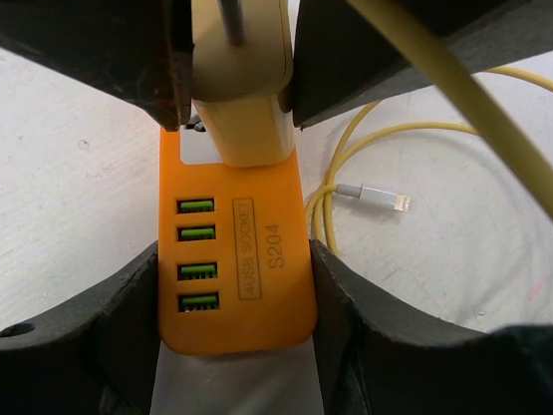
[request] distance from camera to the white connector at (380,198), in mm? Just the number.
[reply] 165
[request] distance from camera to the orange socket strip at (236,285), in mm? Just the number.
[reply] 117
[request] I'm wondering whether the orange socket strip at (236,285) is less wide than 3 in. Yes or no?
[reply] Yes
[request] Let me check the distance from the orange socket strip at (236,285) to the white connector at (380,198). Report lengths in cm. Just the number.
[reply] 7.9
